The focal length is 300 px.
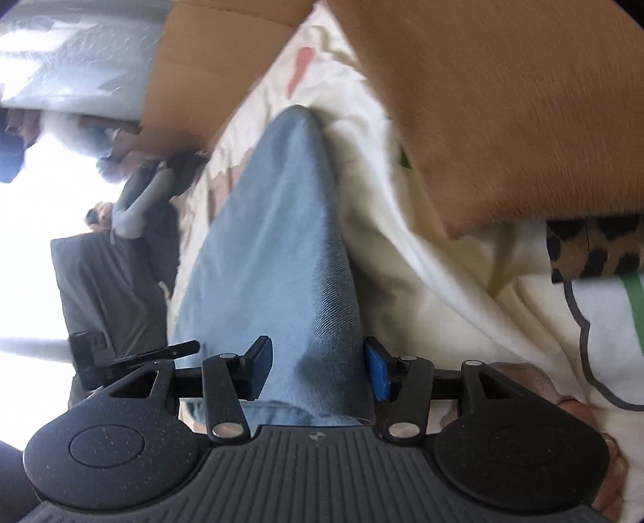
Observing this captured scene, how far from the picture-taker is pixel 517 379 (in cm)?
10.5

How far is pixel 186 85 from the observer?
0.516m

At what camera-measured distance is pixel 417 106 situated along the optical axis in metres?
0.093

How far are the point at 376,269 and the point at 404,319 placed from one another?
37 millimetres

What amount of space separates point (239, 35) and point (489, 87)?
50.3 cm

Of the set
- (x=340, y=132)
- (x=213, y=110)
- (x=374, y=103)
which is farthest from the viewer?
(x=213, y=110)

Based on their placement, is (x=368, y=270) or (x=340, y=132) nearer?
(x=368, y=270)

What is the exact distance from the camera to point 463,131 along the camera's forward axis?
0.272 feet

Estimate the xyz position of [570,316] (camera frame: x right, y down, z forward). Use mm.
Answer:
(101, 16, 88)

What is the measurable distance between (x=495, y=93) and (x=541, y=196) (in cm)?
3.5

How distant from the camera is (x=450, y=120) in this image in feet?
0.280

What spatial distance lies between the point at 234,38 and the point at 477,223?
52.6 centimetres

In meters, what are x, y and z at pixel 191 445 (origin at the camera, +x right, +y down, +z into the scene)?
(-0.025, 0.034, 0.050)

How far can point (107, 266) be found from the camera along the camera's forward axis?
2.667ft

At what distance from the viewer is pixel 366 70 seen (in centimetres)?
10.2

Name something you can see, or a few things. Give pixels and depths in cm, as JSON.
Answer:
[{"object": "brown garment", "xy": [502, 99], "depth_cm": 6.7}]

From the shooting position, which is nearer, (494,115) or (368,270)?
(494,115)

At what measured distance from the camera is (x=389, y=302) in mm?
176
